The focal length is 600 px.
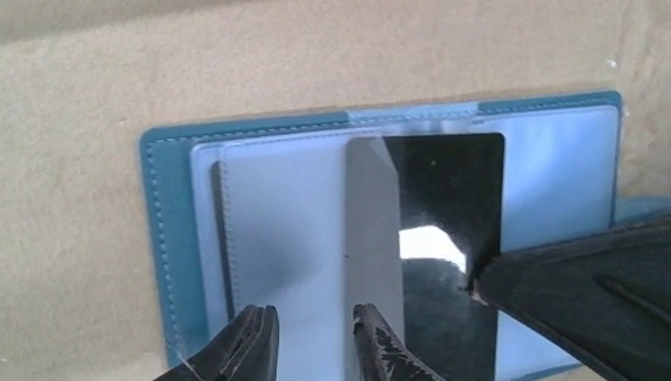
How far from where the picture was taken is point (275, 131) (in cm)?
16.8

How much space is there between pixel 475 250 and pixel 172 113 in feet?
0.344

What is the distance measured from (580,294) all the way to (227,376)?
121mm

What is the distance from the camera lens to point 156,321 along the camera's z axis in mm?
168

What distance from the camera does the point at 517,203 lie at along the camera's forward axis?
0.201m

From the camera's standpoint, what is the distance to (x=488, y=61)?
0.189m

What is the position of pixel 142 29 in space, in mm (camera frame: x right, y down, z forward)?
(-49, -40, 153)

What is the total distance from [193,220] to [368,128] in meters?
0.057

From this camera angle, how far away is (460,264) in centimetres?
19.6

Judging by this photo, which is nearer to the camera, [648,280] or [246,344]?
[246,344]

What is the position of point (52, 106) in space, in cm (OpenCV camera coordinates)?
(-7.0, -2.1, 14.9)

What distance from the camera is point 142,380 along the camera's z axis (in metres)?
0.170

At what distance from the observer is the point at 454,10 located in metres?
0.182

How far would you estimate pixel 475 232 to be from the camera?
0.195m

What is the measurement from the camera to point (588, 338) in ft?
0.568

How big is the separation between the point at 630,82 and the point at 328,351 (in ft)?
0.463

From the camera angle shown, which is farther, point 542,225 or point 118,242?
point 542,225

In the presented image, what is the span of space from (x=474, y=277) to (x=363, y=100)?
70mm

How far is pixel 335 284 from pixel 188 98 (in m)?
0.068

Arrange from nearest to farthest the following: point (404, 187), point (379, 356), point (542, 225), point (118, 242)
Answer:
1. point (379, 356)
2. point (118, 242)
3. point (404, 187)
4. point (542, 225)

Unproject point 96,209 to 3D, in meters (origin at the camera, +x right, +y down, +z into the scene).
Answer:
(-0.063, 0.005, 0.157)

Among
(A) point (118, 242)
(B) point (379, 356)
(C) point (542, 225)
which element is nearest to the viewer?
(B) point (379, 356)

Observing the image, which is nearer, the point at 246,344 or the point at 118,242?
the point at 246,344
